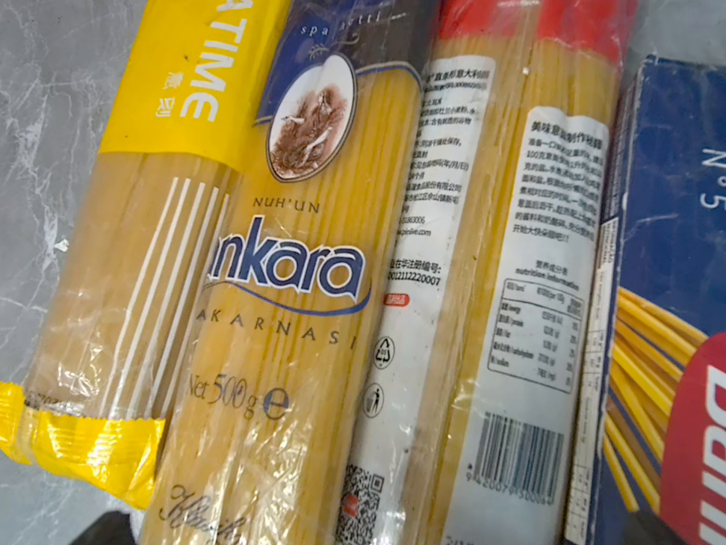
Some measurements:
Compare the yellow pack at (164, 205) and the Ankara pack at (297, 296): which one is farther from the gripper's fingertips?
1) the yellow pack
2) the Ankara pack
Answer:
1) the yellow pack
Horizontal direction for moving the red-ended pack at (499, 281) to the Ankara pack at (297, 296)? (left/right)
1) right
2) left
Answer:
2) left
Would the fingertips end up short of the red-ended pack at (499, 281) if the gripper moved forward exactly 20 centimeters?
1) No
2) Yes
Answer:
1) No
